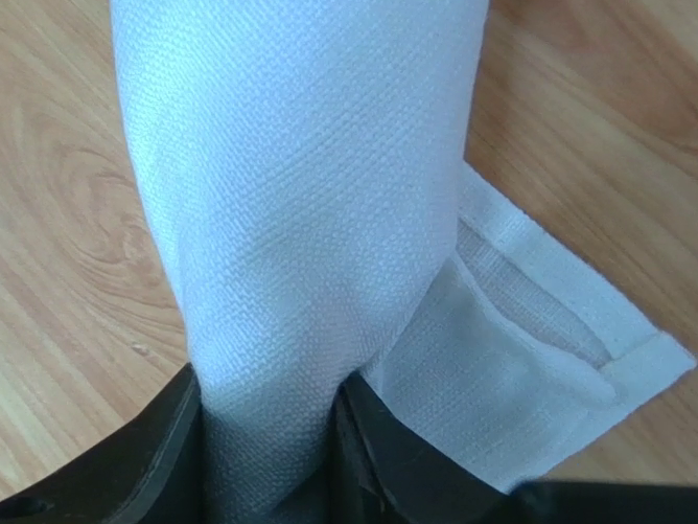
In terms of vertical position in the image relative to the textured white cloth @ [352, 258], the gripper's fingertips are further down.
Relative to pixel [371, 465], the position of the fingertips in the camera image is higher.
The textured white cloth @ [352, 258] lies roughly 5.0 cm from the fingertips.
